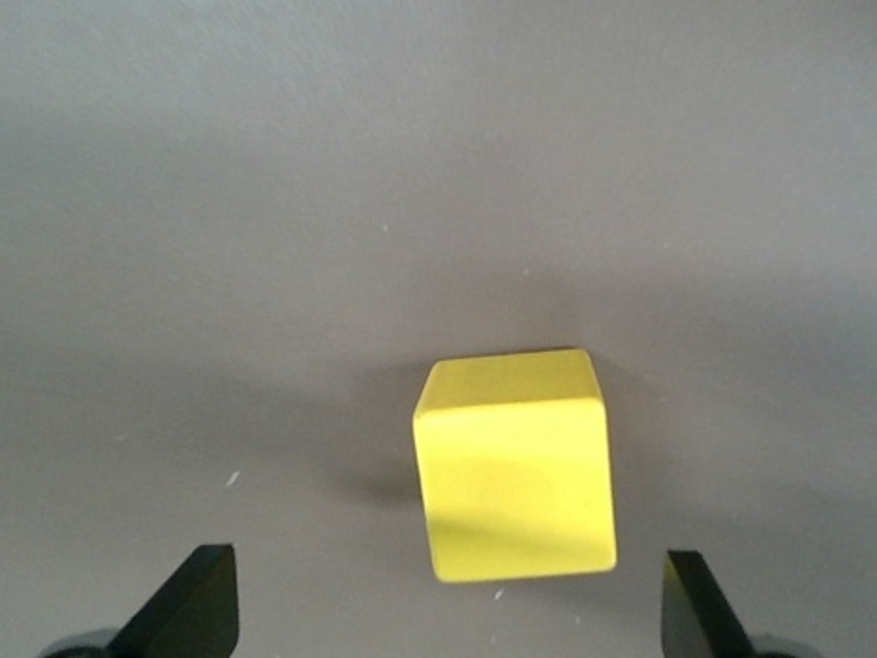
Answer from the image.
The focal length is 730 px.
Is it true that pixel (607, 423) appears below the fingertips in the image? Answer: No.
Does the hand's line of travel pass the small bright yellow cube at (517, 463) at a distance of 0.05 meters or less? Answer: yes
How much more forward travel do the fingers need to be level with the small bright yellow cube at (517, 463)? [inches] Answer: About 1.1 inches.
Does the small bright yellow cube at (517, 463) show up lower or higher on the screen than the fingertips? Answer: Higher.
